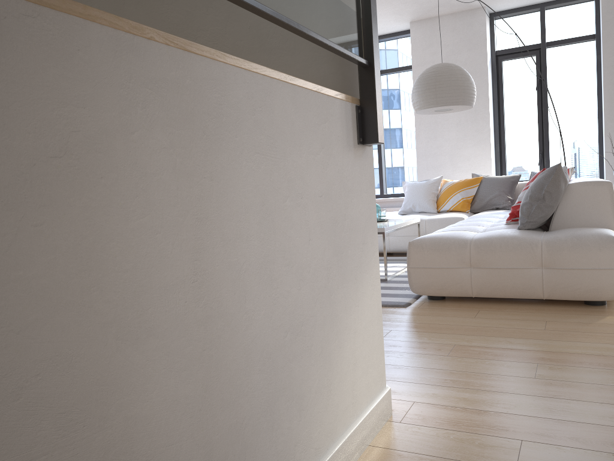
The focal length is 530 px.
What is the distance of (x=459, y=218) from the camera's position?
547cm

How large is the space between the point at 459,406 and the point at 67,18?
168 cm

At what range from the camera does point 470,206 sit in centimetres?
598

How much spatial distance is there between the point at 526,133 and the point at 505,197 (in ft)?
6.02

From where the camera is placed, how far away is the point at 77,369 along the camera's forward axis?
71 cm

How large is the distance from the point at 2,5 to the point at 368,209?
48.4 inches

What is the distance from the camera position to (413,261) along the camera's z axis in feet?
11.5

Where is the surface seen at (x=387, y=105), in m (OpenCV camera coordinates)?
(1.21, -1.88, 8.04)

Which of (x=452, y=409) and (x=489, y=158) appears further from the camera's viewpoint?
(x=489, y=158)

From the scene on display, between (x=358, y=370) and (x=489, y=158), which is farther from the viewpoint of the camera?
(x=489, y=158)

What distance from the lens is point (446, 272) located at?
134 inches

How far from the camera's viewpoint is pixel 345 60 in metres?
1.71

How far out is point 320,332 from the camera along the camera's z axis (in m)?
1.37

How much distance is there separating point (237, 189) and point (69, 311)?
0.44 meters

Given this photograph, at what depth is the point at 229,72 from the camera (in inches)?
40.8

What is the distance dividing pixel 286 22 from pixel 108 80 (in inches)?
20.6

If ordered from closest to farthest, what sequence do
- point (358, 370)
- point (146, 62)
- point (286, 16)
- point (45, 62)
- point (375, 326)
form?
point (45, 62), point (146, 62), point (286, 16), point (358, 370), point (375, 326)

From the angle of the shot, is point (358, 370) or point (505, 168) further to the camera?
point (505, 168)

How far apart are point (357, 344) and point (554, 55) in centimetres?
673

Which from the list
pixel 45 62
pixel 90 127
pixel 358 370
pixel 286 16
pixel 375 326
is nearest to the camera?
pixel 45 62

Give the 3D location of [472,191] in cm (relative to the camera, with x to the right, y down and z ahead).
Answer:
(187, -44, 601)

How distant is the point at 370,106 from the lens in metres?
1.64

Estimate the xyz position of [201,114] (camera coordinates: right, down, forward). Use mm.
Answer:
(-189, -207, 956)
